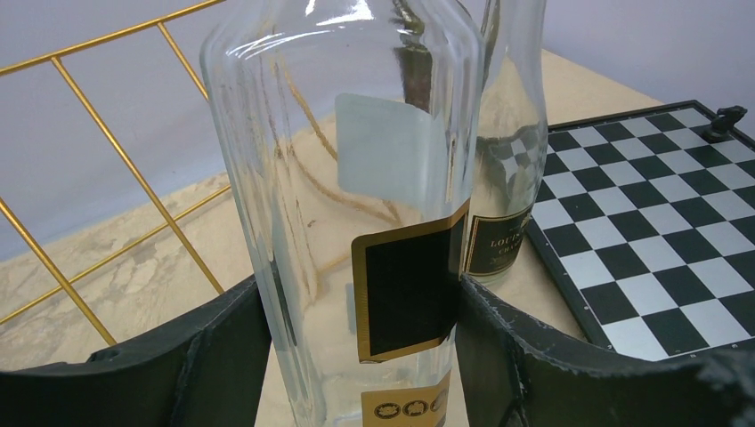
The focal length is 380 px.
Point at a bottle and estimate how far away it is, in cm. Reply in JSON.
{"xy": [342, 77], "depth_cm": 8.2}
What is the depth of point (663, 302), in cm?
32.3
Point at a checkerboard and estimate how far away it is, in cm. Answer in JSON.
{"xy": [640, 230], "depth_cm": 37.4}
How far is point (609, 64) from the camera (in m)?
0.616
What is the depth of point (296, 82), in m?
0.081
